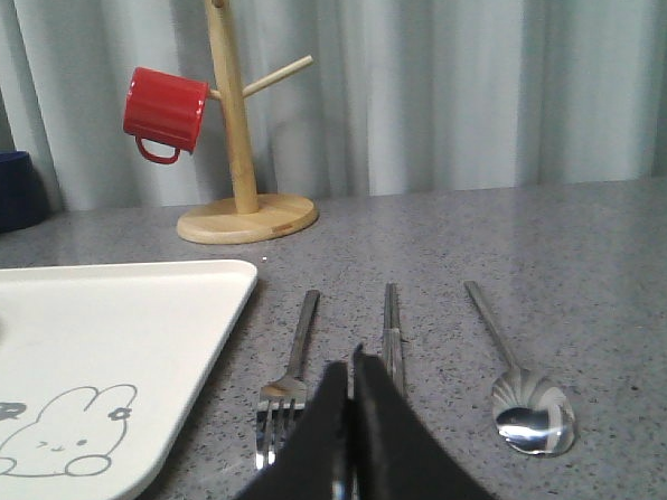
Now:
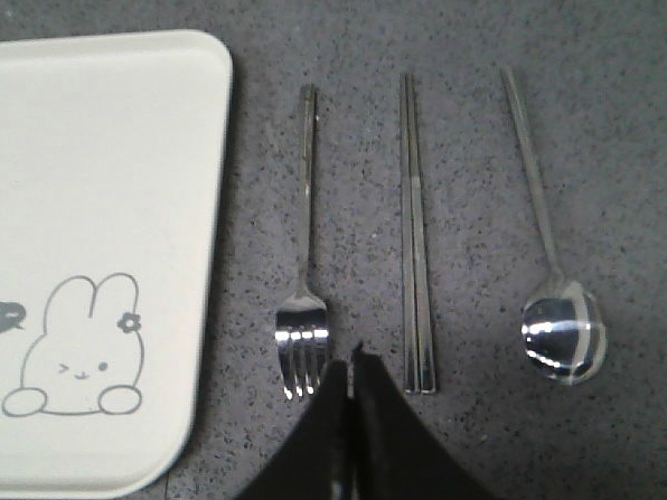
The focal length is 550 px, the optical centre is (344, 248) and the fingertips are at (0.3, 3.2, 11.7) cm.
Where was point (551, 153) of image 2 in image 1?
[508, 321]
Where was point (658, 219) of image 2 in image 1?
[607, 354]
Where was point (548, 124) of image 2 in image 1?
[504, 307]
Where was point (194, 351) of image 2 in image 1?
[172, 427]
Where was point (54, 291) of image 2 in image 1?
[59, 395]
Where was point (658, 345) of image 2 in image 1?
[627, 429]
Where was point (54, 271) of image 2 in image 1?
[65, 383]
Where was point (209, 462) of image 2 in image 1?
out of view
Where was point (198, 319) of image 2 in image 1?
[183, 407]
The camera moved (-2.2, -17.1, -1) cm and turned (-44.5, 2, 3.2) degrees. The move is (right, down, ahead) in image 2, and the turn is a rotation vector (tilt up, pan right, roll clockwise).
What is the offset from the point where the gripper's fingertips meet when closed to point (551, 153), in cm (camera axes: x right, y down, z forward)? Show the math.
Same point in image 1: (508, 321)
Lens distortion: small
With the camera's turn undone = (508, 321) rotated by (44.5, -2, -3.2) degrees = (514, -176)
Disparity in y = -176 - 153 = -329 px
Pixels from centre = -176 - 248 = -424 px
Depth = (focal length * move down - pixels from centre * move ahead) / disparity = (550 * (-17.1) - (-424) * (-1)) / (-329) = (-9405 - 424) / (-329) = -9829 / (-329) = 29.9 cm
Right of the camera = (x - centre x) * depth / focal length = (551 - 344) * 29.9 / 550 = 11.3 cm
Down from the camera = (y - centre y) * depth / focal length = (153 - 248) * 29.9 / 550 = -5.2 cm
Offset = (right, down, depth) - fingertips = (11.3, -5.2, 29.9) - (0.3, 3.2, 11.7) = (11.0, -8.4, 18.2) cm
Would closing now pinch that exact spot? no
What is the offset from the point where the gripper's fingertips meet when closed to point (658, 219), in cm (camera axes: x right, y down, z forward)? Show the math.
Same point in image 1: (607, 354)
Lens distortion: small
With the camera's turn undone = (607, 354) rotated by (44.5, -2, -3.2) degrees = (623, -134)
Disparity in y = -134 - 219 = -353 px
Pixels from centre = -134 - 248 = -382 px
Depth = (focal length * move down - pixels from centre * move ahead) / disparity = (550 * (-17.1) - (-382) * (-1)) / (-353) = (-9405 - 382) / (-353) = -9787 / (-353) = 27.7 cm
Right of the camera: about 15.6 cm
Down from the camera: about -1.4 cm
Offset = (right, down, depth) - fingertips = (15.6, -1.4, 27.7) - (0.3, 3.2, 11.7) = (15.3, -4.6, 16.0) cm
Would closing now pinch that exact spot? no
